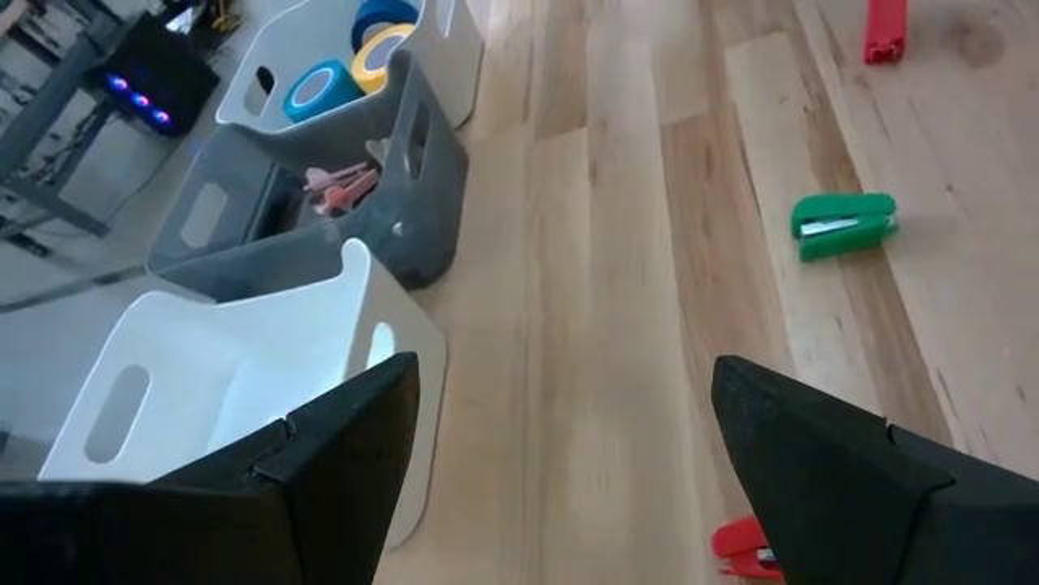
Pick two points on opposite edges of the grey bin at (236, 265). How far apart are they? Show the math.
Physical span ≈ 20.6 cm
Edges: (157, 276), (461, 147)
Apparent span = sqrt((461 - 157)^2 + (276 - 147)^2) = 330 px
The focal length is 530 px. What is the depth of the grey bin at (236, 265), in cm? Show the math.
Distance = focal length * physical span / apparent span = 530 * 20.6 / 330 = 33.1 cm
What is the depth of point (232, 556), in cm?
4.9
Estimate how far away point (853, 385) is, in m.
0.203
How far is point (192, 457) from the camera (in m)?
0.335
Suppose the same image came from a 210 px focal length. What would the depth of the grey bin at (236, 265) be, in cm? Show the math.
Distance = focal length * physical span / apparent span = 210 * 20.6 / 330 = 13.1 cm
